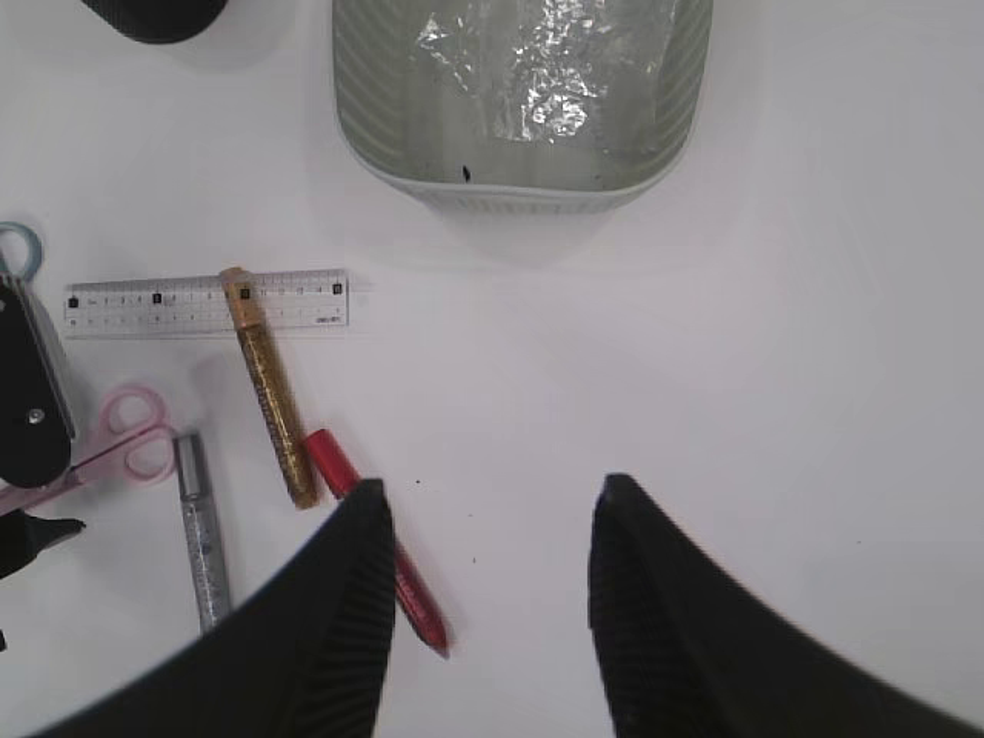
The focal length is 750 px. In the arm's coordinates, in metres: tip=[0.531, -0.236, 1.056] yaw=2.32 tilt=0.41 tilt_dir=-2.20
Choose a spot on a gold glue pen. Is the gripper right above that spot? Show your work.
Gold glue pen: at (262, 357)
Going straight down, the gripper lands at: (521, 377)
Offset right in the picture ≈ -0.133 m
Offset up in the picture ≈ 0.011 m
Picture right, in the arm's axes = (cos(yaw), sin(yaw)) = (cos(2.32), sin(2.32)) = (-0.681, 0.732)
Picture up, in the arm's axes = (-sin(yaw), cos(yaw)) = (-0.732, -0.681)
Move = offset right × picture right + offset up × picture up = -0.133 × (-0.681, 0.732) + 0.011 × (-0.732, -0.681) = (0.083, -0.105) m
New position = tip + move = (0.531, -0.236) + (0.083, -0.105) = (0.614, -0.341) m
Distance to move = √(0.083² + (-0.105)²) = 0.134 m
Lined up (within 0.02 m)? 0.134 ≥ 0.02, so no
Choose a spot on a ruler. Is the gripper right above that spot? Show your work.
Ruler: at (148, 308)
Going straight down, the gripper lands at: (521, 377)
Offset right in the picture ≈ -0.201 m
Offset up in the picture ≈ 0.037 m
Picture right, in the arm's axes = (cos(yaw), sin(yaw)) = (cos(2.32), sin(2.32)) = (-0.681, 0.732)
Picture up, in the arm's axes = (-sin(yaw), cos(yaw)) = (-0.732, -0.681)
Move = offset right × picture right + offset up × picture up = -0.201 × (-0.681, 0.732) + 0.037 × (-0.732, -0.681) = (0.110, -0.172) m
New position = tip + move = (0.531, -0.236) + (0.110, -0.172) = (0.641, -0.408) m
Distance to move = √(0.110² + (-0.172)²) = 0.204 m
Lined up (within 0.02 m)? 0.204 ≥ 0.02, so no
